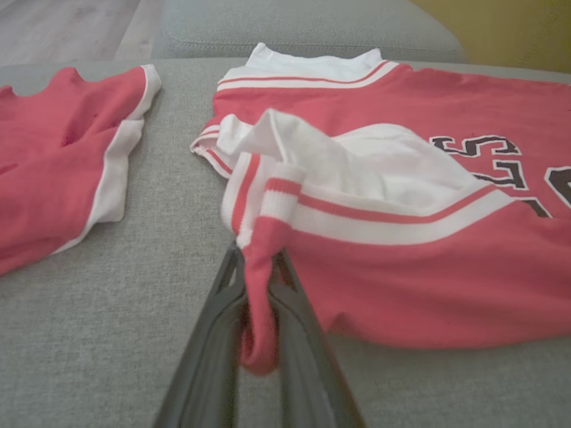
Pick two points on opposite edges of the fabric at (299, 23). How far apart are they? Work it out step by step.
Real size: about 50.9 cm
Edges: (161, 21), (443, 26)
Size in the image = sqrt((443 - 161)^2 + (26 - 21)^2) = 282 px
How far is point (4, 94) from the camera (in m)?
0.217
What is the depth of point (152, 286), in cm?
13.1
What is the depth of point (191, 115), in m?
0.218
